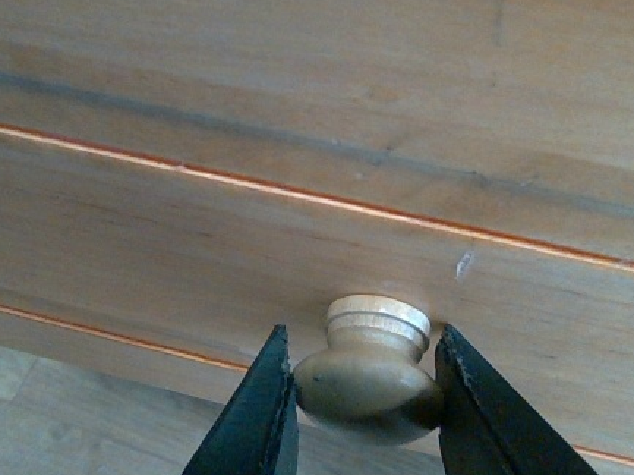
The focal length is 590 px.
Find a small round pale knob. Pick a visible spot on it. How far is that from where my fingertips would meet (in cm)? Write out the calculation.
Where the fingertips would meet: pixel (351, 341), depth ≈ 10.0 cm
Small round pale knob: pixel (369, 370), depth ≈ 8.4 cm
Forward = object depth − fingertip depth = 8.4 − 10.0 = -1.6 cm
Right of the fingertips ≈ 0.1 cm
Down from the fingertips ≈ 0.1 cm
Total distance = √(forward² + right² + down²) = √((-1.6)² + 0.1² + 0.1²) = 1.6 cm
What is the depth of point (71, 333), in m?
0.16
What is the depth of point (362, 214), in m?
0.08
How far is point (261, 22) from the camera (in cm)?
6.0
